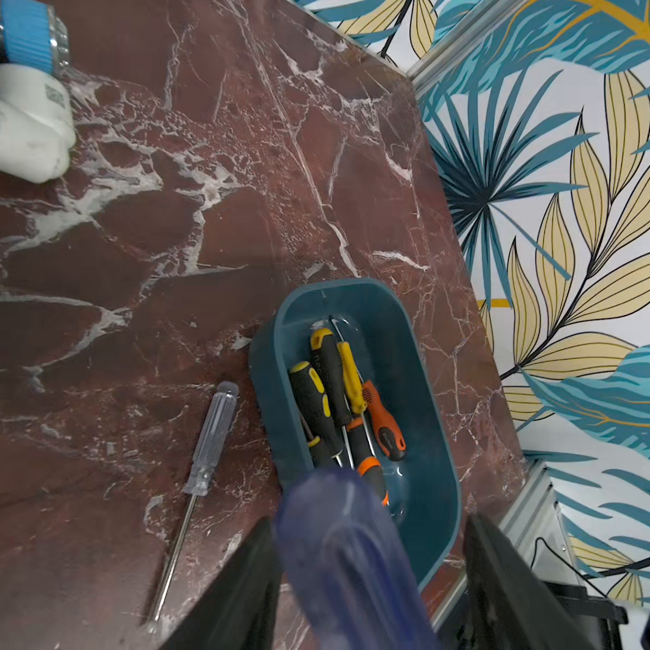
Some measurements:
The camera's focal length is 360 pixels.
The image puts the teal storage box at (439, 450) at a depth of 36.9 cm.
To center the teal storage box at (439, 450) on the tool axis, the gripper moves 6.8 cm right and 18.7 cm down.
